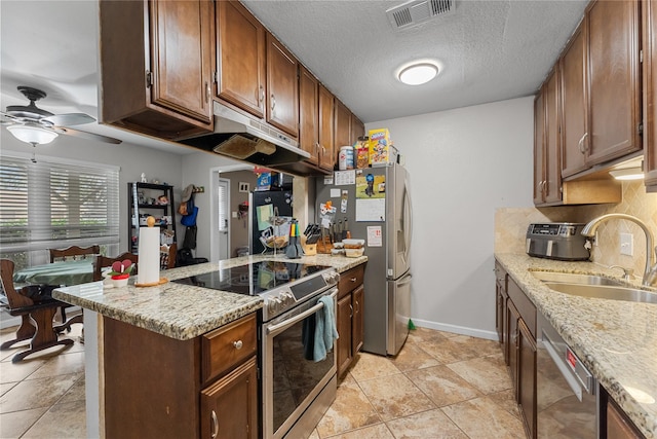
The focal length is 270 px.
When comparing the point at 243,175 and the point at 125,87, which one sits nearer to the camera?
the point at 125,87

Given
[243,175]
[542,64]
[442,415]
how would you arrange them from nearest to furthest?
[442,415]
[542,64]
[243,175]

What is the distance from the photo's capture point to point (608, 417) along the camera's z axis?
2.06ft

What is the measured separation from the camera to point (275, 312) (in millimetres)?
1162

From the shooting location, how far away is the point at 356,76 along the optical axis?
2197 millimetres

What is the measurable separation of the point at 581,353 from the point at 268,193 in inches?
100

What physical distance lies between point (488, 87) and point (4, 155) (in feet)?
16.7

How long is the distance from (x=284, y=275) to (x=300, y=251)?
68cm

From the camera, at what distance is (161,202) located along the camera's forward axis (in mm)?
4266

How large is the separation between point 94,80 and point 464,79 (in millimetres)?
3110

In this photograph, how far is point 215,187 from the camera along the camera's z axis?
4.54 m

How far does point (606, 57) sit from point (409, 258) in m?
1.90

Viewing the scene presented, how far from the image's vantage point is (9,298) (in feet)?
7.32

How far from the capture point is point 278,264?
1869mm

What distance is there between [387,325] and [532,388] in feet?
3.64

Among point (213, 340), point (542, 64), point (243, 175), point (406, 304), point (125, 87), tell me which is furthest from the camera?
point (243, 175)

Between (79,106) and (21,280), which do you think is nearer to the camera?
(21,280)

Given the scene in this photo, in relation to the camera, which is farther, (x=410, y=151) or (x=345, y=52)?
(x=410, y=151)

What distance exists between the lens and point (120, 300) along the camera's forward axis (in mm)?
1043

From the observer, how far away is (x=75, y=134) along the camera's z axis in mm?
2391

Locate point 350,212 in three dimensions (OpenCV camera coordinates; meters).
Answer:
(0.20, -0.06, 2.40)

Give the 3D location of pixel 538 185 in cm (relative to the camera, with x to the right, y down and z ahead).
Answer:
(184, -30, 236)

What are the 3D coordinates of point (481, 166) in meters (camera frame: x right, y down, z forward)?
(1.55, -0.54, 2.71)
